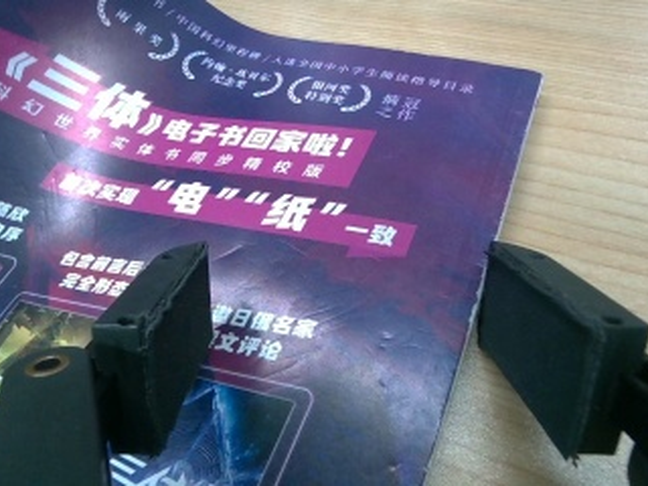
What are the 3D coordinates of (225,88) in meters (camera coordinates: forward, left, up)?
(0.155, 0.035, 0.055)

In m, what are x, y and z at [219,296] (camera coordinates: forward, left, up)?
(0.110, 0.026, -0.013)

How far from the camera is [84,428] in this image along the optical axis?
5.0 centimetres

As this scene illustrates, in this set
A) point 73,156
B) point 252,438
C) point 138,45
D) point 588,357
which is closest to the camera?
point 588,357

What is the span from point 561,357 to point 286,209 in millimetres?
76

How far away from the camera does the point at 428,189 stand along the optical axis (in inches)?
4.71

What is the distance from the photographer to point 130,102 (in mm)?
157

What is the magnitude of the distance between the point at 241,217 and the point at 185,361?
0.054 meters

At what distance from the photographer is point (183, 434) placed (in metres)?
0.093

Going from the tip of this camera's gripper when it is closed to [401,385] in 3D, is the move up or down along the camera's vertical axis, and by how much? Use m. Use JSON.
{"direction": "down", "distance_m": 0.024}

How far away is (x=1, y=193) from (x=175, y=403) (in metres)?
0.116

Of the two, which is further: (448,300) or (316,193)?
(316,193)

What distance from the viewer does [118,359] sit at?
6.2 cm

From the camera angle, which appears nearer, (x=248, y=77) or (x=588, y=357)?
(x=588, y=357)

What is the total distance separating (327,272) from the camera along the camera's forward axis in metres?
0.110

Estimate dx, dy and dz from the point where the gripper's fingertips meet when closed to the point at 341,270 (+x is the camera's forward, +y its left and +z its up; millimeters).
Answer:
(-3, 1, 0)

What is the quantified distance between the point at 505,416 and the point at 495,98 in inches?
3.60

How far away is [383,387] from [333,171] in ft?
0.204

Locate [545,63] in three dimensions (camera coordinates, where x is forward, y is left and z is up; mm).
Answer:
(153, -76, 62)

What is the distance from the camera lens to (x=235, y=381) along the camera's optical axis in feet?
0.320

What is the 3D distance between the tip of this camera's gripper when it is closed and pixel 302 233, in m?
0.014

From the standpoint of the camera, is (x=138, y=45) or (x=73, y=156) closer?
(x=73, y=156)

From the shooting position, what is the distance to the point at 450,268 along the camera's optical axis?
0.107m

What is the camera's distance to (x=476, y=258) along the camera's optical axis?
107 millimetres

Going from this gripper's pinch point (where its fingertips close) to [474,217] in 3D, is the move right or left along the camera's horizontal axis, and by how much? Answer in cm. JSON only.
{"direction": "right", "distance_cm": 3.3}

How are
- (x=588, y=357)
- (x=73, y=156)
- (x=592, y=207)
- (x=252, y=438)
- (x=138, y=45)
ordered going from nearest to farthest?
(x=588, y=357) → (x=252, y=438) → (x=592, y=207) → (x=73, y=156) → (x=138, y=45)
